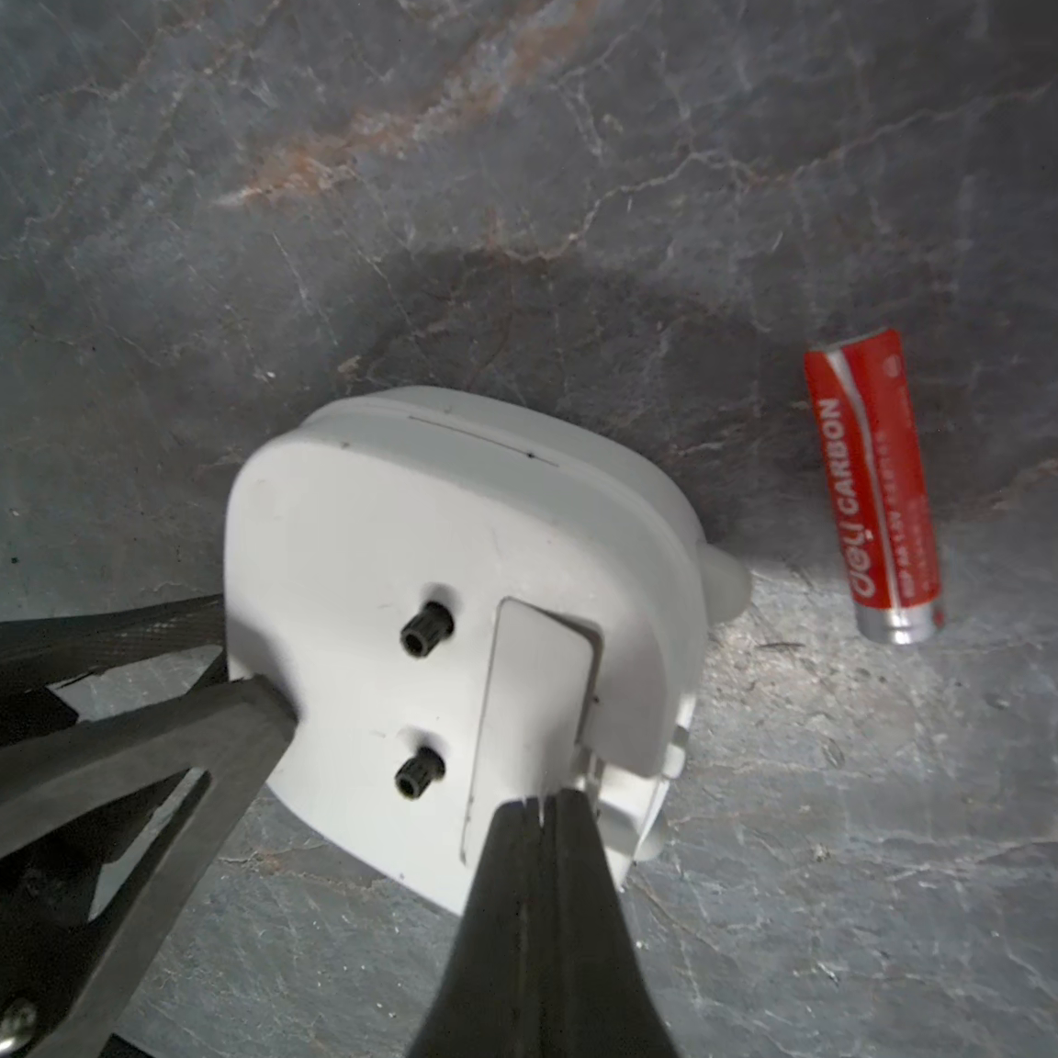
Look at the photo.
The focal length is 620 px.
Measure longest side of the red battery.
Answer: close to 4.7 centimetres
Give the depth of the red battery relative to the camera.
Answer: 9.6 centimetres from the camera.
